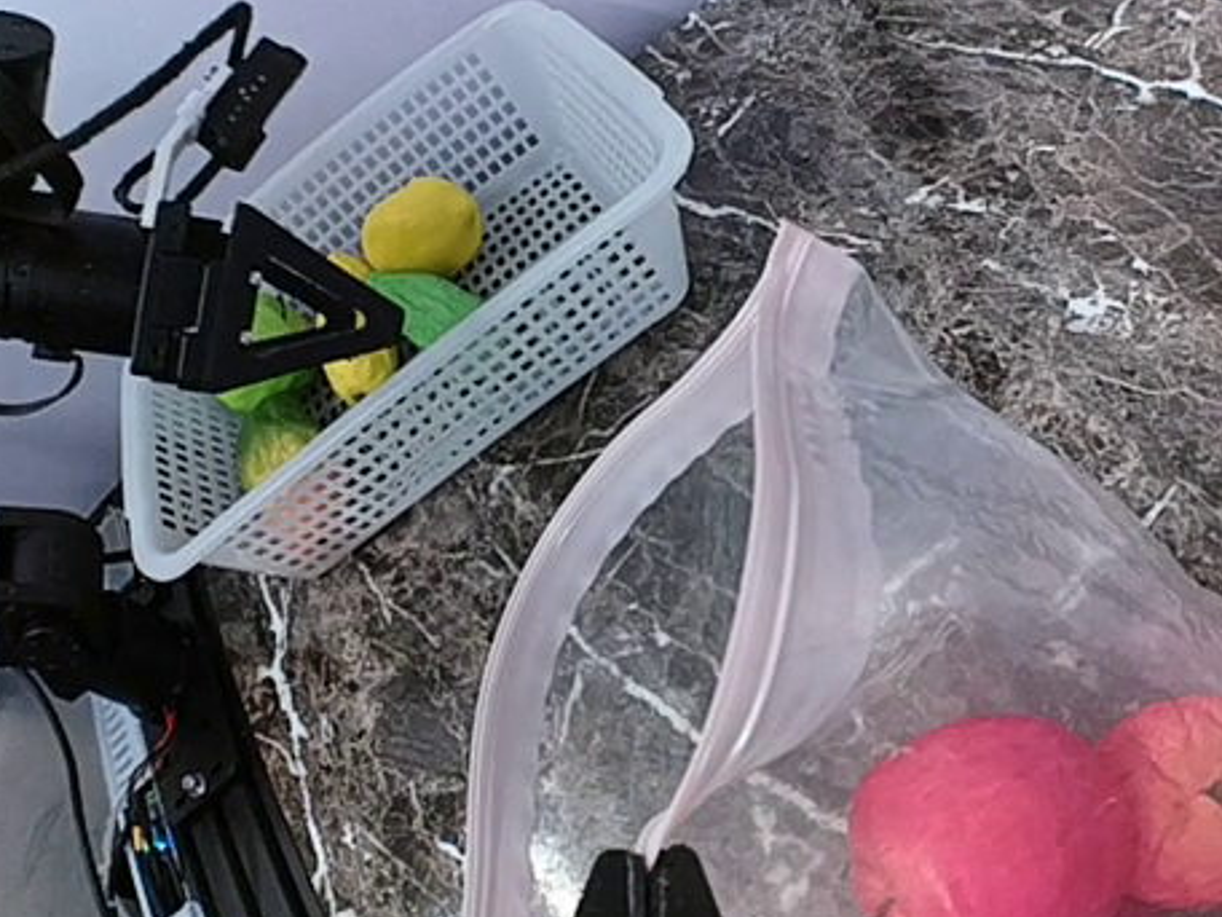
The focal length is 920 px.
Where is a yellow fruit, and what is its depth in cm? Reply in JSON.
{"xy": [430, 229], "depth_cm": 53.1}
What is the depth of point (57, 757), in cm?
51.8
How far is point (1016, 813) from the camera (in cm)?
18.6
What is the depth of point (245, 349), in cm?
30.2
